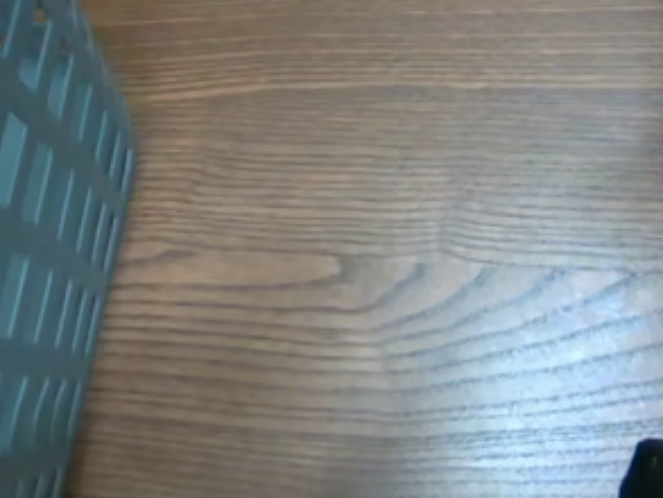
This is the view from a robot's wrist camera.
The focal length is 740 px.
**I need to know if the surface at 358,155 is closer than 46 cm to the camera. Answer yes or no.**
Yes

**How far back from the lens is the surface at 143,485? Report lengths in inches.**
Depth: 13.3 in.

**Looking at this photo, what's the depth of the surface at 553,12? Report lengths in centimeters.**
Looks like 37.8 cm.

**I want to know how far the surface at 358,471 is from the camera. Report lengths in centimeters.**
The camera is 33.6 cm from the surface at 358,471.

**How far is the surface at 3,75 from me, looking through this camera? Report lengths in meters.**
It's 0.187 m away.

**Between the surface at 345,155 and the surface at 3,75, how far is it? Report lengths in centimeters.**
Roughly 20.4 cm in a straight line.

